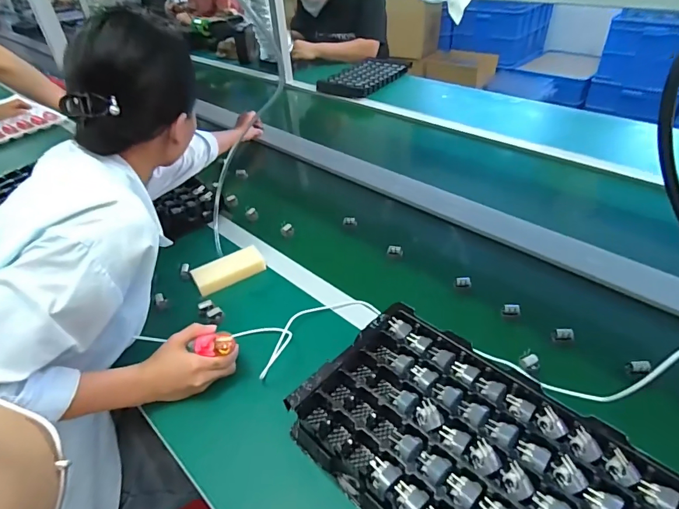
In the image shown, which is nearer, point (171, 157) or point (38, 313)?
point (38, 313)

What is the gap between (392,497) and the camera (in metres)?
0.39

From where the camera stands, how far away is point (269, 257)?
74.4cm

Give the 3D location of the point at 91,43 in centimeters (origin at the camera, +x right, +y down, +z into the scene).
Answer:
(-31.5, -26.8, 52.7)

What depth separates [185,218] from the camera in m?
0.83

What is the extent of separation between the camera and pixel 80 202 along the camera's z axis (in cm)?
57.0

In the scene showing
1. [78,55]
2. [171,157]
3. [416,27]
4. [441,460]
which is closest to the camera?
[441,460]

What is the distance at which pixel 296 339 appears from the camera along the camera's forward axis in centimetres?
61.3

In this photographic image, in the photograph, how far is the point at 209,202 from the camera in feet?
2.76

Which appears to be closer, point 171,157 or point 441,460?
point 441,460

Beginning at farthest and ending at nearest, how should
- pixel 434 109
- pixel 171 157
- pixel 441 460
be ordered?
1. pixel 434 109
2. pixel 171 157
3. pixel 441 460

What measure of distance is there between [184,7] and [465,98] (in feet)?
5.74

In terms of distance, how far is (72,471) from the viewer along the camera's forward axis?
54.9 cm

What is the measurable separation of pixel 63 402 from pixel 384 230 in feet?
4.16

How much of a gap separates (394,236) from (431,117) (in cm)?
44.9

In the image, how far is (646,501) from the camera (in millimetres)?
367

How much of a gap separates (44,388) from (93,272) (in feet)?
0.43

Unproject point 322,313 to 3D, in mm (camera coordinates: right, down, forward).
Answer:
(-26, 93, 652)

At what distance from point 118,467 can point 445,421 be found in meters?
0.49

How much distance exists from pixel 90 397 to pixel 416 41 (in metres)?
2.50

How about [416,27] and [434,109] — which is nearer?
[434,109]

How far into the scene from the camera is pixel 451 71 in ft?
8.69

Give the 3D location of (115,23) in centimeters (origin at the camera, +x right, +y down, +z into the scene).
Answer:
(-29.1, -29.9, 53.7)
